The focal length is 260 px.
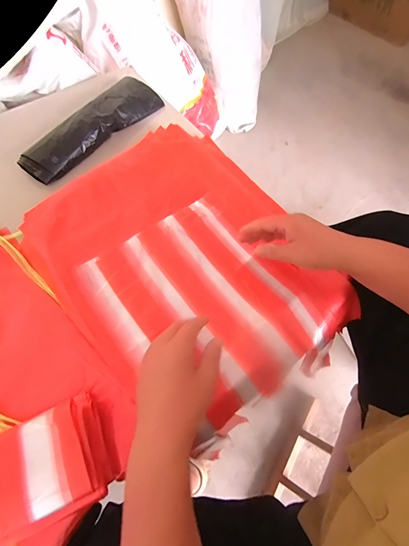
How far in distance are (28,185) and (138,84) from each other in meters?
0.36

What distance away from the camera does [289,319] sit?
0.41 m

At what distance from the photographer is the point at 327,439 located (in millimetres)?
729

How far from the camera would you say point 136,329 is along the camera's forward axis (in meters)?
0.40

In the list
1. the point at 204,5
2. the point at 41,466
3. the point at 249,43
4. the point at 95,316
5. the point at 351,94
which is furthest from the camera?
the point at 351,94

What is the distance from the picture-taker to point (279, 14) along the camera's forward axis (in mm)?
1471

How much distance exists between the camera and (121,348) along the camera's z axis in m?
0.39

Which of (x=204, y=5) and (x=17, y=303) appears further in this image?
(x=204, y=5)

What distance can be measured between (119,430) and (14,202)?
46.7 centimetres

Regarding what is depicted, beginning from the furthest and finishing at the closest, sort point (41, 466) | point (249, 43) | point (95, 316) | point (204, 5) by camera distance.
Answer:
point (249, 43) > point (204, 5) > point (95, 316) > point (41, 466)

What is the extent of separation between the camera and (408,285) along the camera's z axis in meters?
0.32

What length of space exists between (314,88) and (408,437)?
1.74 meters

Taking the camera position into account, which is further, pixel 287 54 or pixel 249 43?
pixel 287 54

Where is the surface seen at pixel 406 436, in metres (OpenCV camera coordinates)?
(0.215, 0.174, 0.283)

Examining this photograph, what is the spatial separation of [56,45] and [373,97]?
147.8 centimetres

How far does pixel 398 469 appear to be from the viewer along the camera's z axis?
0.26 metres

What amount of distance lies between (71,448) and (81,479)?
0.03 meters

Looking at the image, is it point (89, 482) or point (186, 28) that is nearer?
point (89, 482)

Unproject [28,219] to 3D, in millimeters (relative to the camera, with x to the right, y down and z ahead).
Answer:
(-322, -97, 483)

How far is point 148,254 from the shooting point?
1.457 ft

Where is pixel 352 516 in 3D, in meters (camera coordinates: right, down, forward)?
(0.145, 0.239, 0.260)

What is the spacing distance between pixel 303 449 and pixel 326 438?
0.235 feet

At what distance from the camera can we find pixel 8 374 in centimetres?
38.4
